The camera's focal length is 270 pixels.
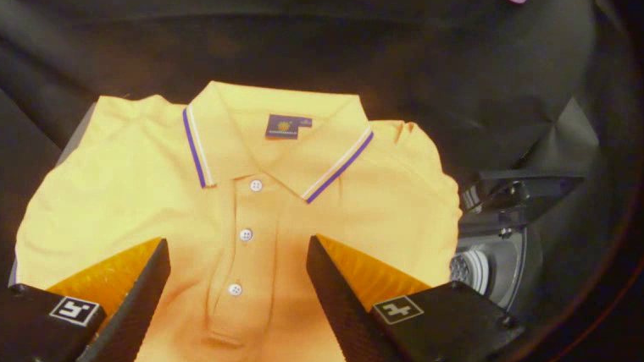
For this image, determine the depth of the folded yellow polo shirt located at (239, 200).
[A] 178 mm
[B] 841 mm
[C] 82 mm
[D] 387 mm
[A]
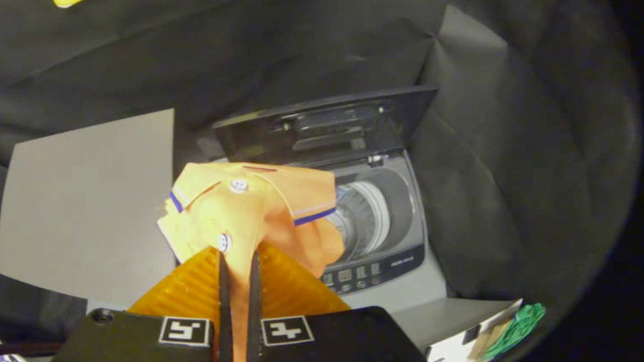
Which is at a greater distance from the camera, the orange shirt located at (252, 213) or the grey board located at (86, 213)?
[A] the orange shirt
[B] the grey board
[B]
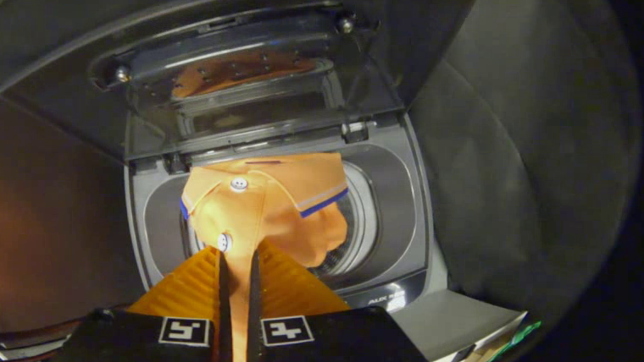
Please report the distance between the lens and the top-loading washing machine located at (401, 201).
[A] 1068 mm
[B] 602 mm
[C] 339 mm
[C]
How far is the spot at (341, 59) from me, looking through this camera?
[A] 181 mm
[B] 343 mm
[A]
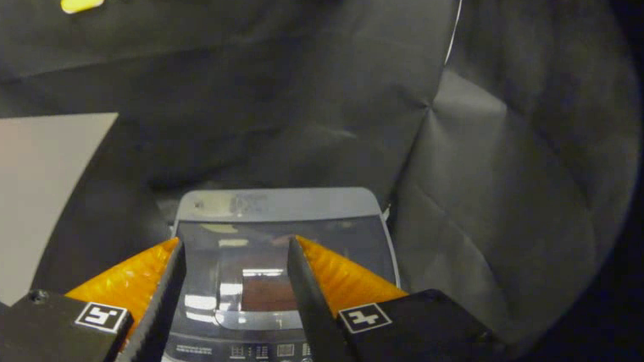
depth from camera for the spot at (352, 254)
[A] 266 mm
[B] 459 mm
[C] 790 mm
[B]
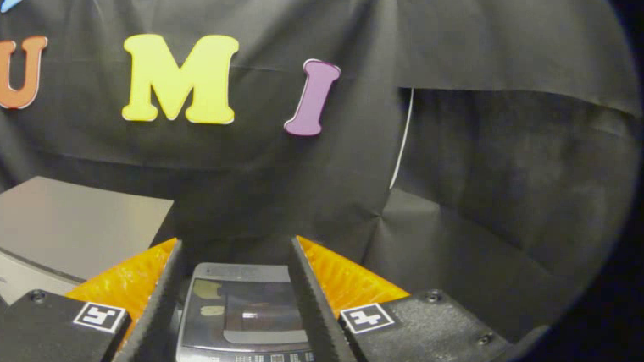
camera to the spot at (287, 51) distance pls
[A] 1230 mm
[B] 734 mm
[B]
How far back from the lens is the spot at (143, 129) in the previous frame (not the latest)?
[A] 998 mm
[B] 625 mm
[B]
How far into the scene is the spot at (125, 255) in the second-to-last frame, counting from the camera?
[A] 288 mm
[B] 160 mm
[A]
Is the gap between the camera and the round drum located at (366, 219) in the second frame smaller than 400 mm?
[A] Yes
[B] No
[B]
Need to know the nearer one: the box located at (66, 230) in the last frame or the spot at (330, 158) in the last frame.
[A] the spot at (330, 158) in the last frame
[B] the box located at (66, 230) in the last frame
[B]
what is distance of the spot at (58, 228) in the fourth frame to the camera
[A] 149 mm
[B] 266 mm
[A]
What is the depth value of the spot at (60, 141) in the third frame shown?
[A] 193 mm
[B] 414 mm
[A]
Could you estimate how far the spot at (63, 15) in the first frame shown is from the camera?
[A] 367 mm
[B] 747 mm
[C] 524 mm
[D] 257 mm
[D]
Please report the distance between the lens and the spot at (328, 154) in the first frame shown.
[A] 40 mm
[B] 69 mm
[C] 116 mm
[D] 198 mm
[D]
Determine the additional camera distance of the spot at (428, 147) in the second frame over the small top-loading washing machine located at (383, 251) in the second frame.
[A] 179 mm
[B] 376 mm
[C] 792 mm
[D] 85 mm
[B]
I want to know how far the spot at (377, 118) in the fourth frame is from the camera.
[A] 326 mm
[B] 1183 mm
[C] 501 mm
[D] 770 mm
[D]
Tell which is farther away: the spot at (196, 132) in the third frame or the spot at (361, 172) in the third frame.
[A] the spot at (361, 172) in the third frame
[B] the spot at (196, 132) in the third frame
[A]
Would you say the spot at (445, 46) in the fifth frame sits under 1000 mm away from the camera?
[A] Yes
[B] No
[A]
